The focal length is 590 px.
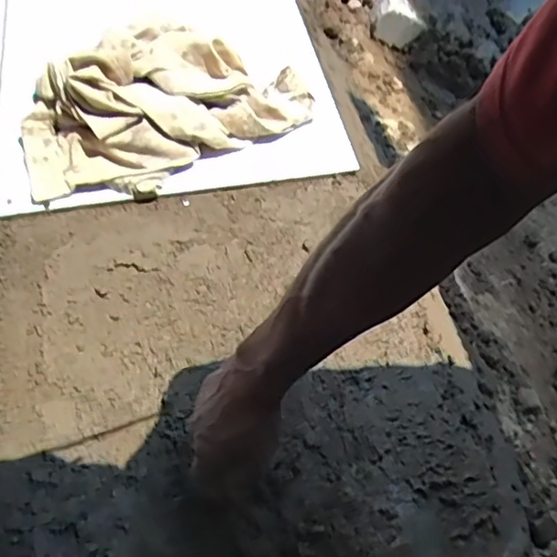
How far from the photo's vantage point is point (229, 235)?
2.596 feet

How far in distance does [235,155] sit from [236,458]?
1.589 ft

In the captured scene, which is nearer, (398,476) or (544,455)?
(398,476)

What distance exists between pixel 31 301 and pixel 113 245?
11.9 centimetres

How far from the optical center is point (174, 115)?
0.790 meters

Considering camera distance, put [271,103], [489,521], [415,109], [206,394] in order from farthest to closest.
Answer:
[415,109] → [271,103] → [489,521] → [206,394]

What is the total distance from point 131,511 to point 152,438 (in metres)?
0.076

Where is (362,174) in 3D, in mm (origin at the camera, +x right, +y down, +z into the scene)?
(122, -152, 867)

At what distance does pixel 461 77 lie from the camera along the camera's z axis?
1.337 m

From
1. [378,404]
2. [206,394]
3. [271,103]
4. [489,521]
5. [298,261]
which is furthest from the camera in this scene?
[271,103]

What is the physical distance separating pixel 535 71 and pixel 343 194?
0.551m

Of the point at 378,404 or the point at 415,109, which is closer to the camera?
the point at 378,404

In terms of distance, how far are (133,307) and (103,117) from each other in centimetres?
24.8

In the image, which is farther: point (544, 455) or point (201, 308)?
point (544, 455)

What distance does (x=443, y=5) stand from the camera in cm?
144.0

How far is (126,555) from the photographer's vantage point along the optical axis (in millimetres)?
564

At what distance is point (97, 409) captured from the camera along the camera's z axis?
647 millimetres

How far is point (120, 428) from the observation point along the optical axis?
0.639 metres

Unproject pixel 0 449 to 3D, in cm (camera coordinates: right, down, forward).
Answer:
(-28.9, 17.7, 61.7)

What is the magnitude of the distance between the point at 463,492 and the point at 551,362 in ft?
1.436

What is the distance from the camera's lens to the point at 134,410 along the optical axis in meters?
0.650

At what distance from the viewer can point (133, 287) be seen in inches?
29.06

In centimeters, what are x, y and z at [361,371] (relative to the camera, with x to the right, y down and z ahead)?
(9.5, 10.7, 68.4)
